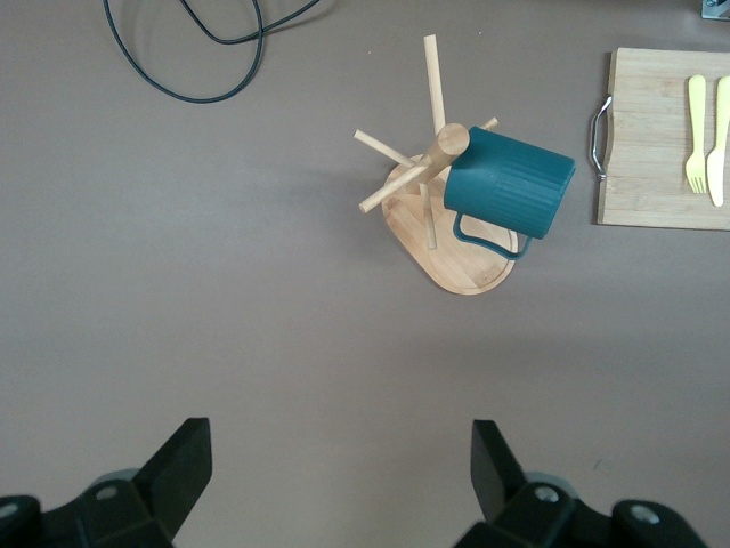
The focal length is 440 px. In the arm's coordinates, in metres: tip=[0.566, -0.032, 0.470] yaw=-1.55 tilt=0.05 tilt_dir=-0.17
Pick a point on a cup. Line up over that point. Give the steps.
Cup: at (509, 183)
Where the gripper would land: (359, 308)
Offset right in the image ≈ 0.135 m
Offset up in the image ≈ 0.133 m
Image right, in the arm's axes = (cos(yaw), sin(yaw)) = (cos(-1.55), sin(-1.55)) = (0.021, -1.000)
Image up, in the arm's axes = (-sin(yaw), cos(yaw)) = (1.000, 0.021)
Move = offset right * image right + offset up * image up = 0.135 * (0.021, -1.000) + 0.133 * (1.000, 0.021) = (0.136, -0.132) m
New position = tip + move = (0.566, -0.032) + (0.136, -0.132) = (0.702, -0.164) m
Length of the move = sqrt(0.136^2 + (-0.132)^2) = 0.190 m
Lined up already (within 0.02 m)? 0.190 >= 0.02, so no
